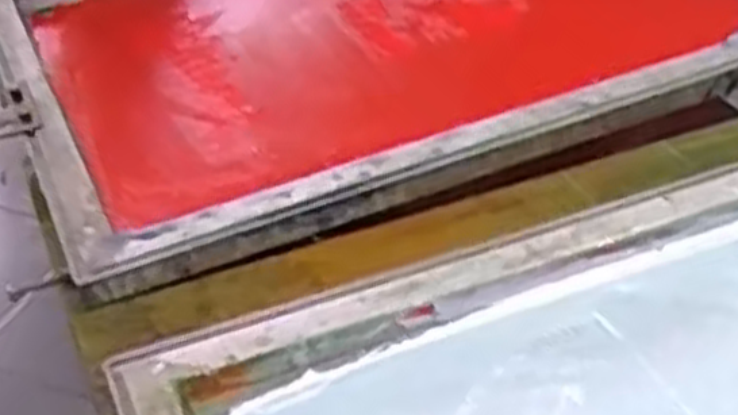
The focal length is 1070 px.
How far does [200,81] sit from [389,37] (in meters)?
0.195

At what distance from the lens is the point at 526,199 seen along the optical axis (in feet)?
2.781

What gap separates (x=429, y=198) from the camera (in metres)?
0.824

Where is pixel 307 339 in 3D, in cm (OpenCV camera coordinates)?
(-3.9, 8.4, 68.7)

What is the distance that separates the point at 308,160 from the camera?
2.926ft

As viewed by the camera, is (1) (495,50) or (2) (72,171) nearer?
(2) (72,171)

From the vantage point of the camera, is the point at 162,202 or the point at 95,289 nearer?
the point at 95,289

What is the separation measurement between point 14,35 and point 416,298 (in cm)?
55.2

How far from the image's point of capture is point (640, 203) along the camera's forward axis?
2.630 ft

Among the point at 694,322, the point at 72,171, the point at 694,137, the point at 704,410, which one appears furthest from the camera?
the point at 694,137

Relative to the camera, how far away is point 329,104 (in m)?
0.962

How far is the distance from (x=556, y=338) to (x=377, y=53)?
40.7cm

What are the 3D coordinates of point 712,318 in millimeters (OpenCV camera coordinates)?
(231, 74, 728)

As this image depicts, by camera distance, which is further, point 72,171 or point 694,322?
point 72,171

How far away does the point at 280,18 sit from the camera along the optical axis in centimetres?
106.0

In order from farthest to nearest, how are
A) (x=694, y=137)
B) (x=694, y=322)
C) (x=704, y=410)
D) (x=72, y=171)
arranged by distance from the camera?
(x=694, y=137) → (x=72, y=171) → (x=694, y=322) → (x=704, y=410)

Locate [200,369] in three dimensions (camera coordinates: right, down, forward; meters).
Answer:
(-0.105, 0.101, 0.672)

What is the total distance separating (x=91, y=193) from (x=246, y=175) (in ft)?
0.420

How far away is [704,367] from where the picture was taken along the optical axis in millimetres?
694

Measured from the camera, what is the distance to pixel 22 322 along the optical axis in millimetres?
2105

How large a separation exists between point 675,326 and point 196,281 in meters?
0.329

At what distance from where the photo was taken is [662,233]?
0.781 m

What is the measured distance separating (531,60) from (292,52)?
0.752 ft
